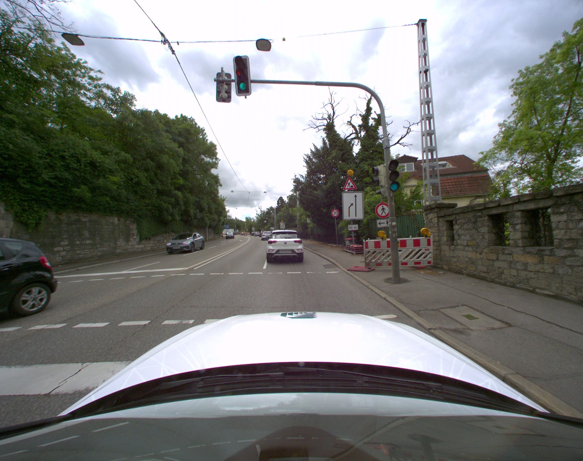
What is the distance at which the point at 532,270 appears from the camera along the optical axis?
420 cm

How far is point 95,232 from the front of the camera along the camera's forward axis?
44.7 feet

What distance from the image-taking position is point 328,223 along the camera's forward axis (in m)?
19.6

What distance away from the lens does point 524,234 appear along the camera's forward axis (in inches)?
175

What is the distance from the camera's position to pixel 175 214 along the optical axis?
2192 centimetres

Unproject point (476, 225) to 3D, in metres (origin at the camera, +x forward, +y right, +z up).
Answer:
(5.46, 4.53, 0.09)

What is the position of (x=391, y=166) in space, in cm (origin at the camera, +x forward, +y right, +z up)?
(570, 251, 163)

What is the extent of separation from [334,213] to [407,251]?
8.25m

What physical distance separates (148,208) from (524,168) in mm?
24311

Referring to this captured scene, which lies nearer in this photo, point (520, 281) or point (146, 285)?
point (520, 281)

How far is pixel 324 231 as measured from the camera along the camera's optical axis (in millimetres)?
22435

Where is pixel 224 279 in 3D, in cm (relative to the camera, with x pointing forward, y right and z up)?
(674, -220, -154)

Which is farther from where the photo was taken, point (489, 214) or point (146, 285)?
point (146, 285)

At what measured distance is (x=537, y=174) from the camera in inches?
385

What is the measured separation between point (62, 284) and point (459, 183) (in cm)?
2741

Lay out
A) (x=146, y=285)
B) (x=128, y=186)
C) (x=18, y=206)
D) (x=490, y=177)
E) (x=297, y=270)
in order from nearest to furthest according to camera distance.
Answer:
(x=146, y=285) → (x=297, y=270) → (x=18, y=206) → (x=490, y=177) → (x=128, y=186)

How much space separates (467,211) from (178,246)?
18.2 meters

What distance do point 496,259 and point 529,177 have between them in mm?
9107

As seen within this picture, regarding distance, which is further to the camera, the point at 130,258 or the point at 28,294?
the point at 130,258

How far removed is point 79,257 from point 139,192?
13598 mm

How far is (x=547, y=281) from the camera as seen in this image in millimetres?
3954

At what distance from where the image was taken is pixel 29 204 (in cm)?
971

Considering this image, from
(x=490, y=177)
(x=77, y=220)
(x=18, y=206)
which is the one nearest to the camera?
(x=18, y=206)
